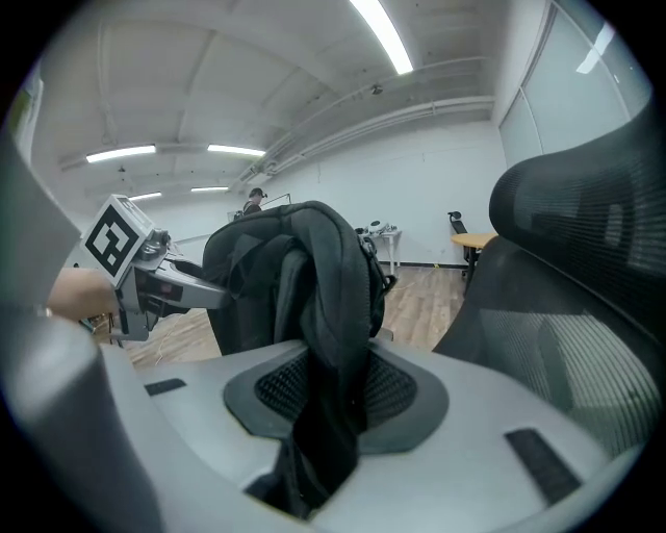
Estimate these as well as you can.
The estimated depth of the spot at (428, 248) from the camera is 2748 mm.
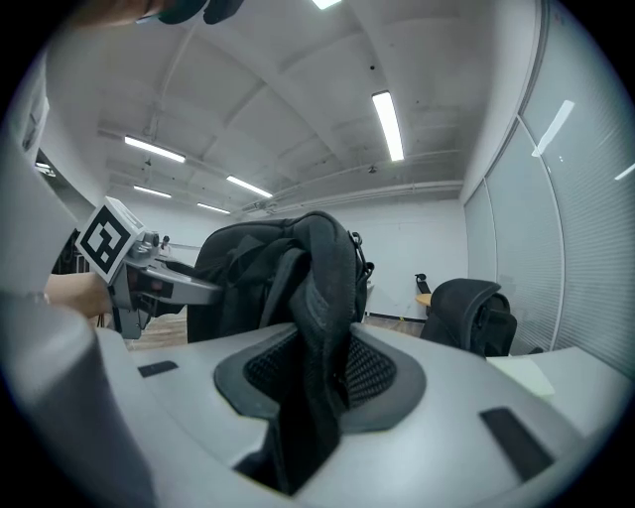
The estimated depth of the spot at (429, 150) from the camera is 2446 mm.
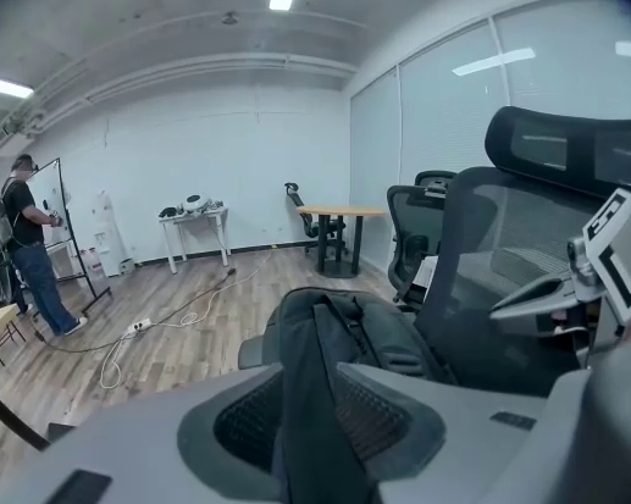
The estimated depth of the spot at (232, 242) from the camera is 2830 mm.
